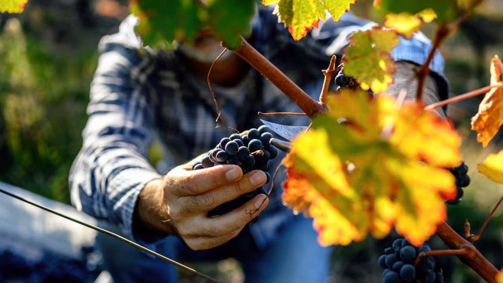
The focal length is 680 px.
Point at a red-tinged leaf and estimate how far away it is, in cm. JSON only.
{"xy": [372, 169], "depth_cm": 55.9}
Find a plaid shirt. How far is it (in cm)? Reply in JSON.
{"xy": [190, 111], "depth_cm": 124.8}
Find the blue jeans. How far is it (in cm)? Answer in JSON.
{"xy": [262, 280], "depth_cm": 134.1}
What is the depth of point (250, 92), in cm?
124.5
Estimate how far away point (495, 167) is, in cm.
70.4
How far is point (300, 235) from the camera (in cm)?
134.3
